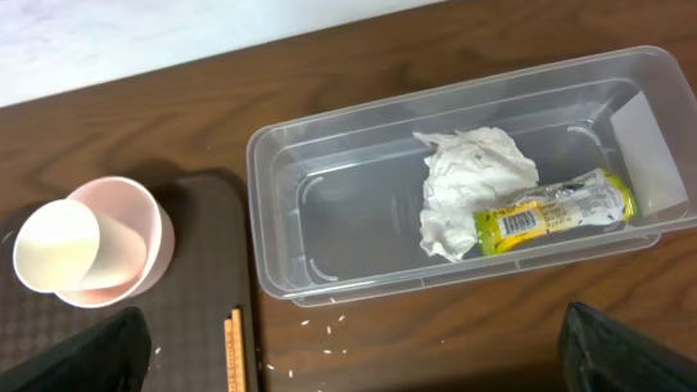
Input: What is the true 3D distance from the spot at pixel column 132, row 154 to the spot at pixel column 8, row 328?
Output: 21.1 centimeters.
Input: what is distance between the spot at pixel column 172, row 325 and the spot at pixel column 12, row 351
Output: 17.0 centimeters.
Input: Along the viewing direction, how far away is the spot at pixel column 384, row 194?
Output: 39.9 centimeters.
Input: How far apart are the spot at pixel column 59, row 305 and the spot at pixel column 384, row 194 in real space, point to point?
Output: 34.3 centimeters.
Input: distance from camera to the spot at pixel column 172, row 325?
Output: 39.4 centimeters.
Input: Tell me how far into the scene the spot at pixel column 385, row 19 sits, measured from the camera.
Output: 45.7 centimeters.
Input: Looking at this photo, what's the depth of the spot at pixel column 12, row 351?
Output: 40.9 centimeters.
